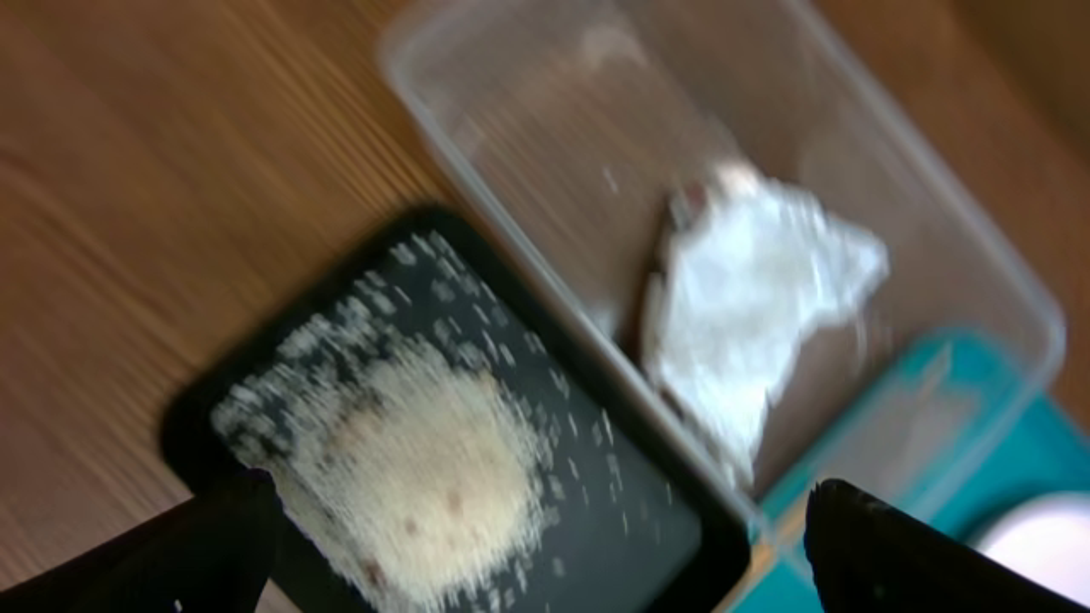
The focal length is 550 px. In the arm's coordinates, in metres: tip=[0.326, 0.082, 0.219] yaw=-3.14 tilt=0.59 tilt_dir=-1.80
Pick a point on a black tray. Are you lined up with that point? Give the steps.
Black tray: at (615, 561)
Going straight down, the gripper lands at: (486, 411)
Gap right in the image ≈ 0.076 m
Gap up in the image ≈ -0.086 m
Image right, in the arm's axes = (cos(yaw), sin(yaw)) = (cos(-3.14), sin(-3.14)) = (-1.000, -0.002)
Image up, in the arm's axes = (-sin(yaw), cos(yaw)) = (0.002, -1.000)
Move = gap right × image right + gap up × image up = 0.076 × (-1.000, -0.002) + (-0.086) × (0.002, -1.000) = (-0.076, 0.086) m
Goal = tip + move = (0.326, 0.082) + (-0.076, 0.086) = (0.250, 0.168) m
Distance to move = √((-0.076)² + 0.086²) = 0.115 m
Lined up (within 0.02 m)? 0.115 ≥ 0.02, so no
